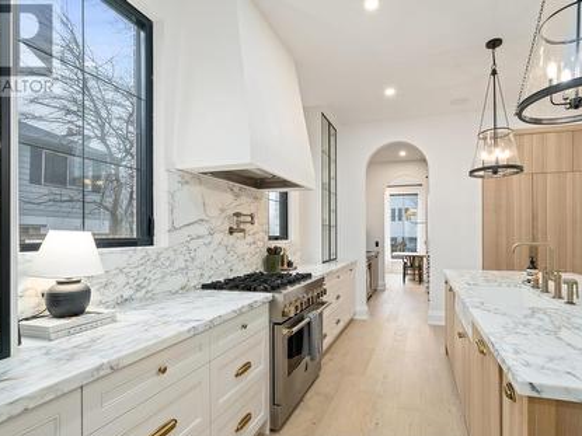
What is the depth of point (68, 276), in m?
1.318
